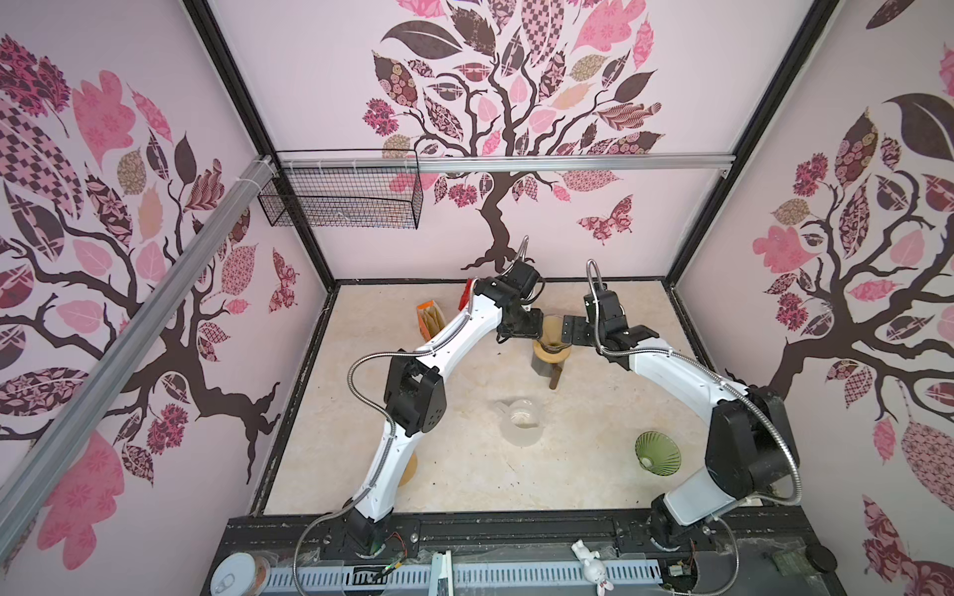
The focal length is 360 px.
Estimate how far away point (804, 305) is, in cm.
77.0
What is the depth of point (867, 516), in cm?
65.6
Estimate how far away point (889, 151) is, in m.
0.607
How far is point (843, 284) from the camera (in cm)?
68.5
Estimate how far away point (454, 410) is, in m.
0.936
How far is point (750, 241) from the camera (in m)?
0.914
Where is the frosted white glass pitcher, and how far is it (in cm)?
(521, 423), 91.6 cm
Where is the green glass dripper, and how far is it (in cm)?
(657, 453), 84.4 cm
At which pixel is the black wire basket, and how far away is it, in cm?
(384, 184), 95.4 cm
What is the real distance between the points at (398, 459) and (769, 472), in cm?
53.5
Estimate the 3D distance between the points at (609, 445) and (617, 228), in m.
0.666
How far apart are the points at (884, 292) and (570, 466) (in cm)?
66.8
